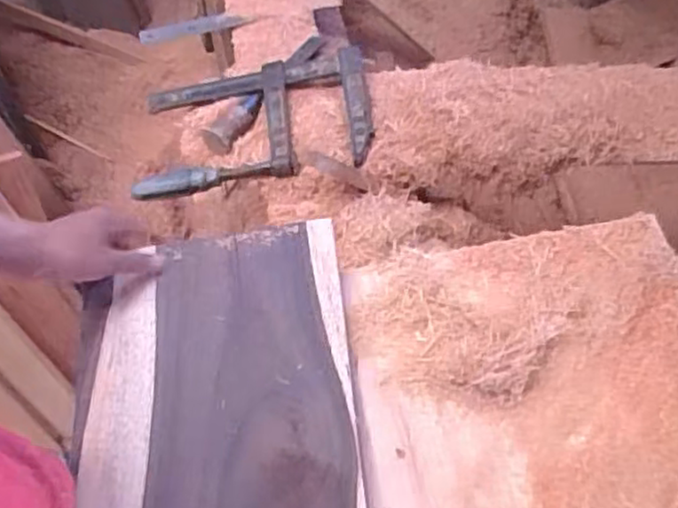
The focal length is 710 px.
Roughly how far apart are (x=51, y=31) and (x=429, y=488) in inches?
68.57

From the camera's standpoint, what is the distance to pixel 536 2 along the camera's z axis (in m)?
1.947

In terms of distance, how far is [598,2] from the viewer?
2.158 metres

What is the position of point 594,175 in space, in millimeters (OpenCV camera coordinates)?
(553, -171, 1558)

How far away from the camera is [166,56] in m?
1.866

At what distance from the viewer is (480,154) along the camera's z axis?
88.1cm

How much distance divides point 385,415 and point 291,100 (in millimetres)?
492

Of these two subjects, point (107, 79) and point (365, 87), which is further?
point (107, 79)

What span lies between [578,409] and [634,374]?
0.199 ft

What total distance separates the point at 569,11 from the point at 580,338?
153.3 centimetres

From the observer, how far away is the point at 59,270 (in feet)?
2.038

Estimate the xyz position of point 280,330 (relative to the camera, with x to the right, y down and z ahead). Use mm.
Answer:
(-54, 71, 655)

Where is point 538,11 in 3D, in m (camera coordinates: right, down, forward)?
(0.533, -0.649, 1.918)

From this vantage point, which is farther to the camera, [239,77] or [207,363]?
[239,77]

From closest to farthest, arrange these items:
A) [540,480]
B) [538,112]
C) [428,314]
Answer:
[540,480] → [428,314] → [538,112]

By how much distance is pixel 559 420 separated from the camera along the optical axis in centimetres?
62.7

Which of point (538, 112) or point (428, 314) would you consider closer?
point (428, 314)

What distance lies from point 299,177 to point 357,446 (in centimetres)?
40.5

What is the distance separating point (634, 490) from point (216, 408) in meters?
0.357

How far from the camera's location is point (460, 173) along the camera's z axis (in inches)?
36.13

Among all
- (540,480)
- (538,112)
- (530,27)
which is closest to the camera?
(540,480)

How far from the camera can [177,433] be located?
0.618 meters

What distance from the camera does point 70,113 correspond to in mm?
1922
